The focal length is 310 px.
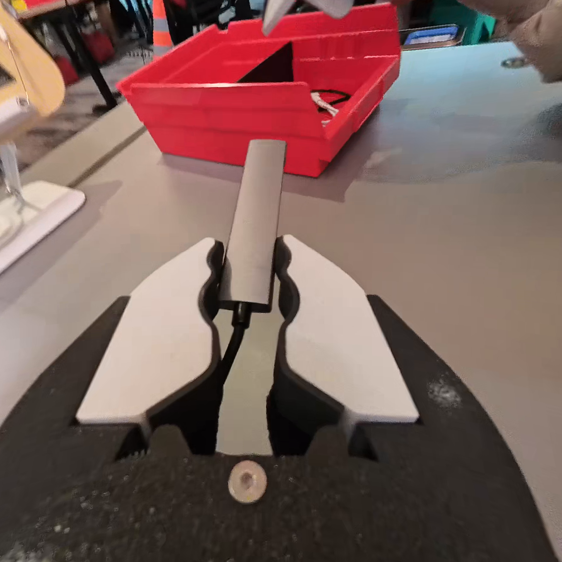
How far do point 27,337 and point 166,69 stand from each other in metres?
0.395

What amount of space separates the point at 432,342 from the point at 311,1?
0.296 m

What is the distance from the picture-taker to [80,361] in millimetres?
70

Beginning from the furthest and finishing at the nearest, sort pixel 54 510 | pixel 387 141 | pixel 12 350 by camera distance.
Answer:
pixel 387 141, pixel 12 350, pixel 54 510

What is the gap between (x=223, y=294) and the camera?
11.8cm

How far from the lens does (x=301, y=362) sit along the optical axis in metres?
0.075

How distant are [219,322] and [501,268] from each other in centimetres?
21.1

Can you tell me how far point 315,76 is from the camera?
44.4cm

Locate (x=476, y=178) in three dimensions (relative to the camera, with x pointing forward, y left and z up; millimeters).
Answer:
(301, -177, 96)

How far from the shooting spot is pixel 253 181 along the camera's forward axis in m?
0.150

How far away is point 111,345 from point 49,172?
0.593 metres

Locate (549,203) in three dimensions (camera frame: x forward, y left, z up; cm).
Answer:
(26.8, -21.2, 6.4)

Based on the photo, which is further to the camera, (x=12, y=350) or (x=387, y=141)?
(x=387, y=141)

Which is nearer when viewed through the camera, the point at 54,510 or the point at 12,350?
the point at 54,510

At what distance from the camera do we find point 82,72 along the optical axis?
12.121 ft

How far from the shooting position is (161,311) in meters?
0.085

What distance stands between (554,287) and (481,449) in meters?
0.217

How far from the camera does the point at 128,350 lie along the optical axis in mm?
73

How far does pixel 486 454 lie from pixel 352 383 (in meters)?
0.025

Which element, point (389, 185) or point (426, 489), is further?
point (389, 185)

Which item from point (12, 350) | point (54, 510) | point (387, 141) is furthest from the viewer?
point (387, 141)

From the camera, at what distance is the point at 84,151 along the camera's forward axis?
0.519 metres

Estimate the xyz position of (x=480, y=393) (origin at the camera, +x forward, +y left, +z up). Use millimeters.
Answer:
(192, -111, -63)
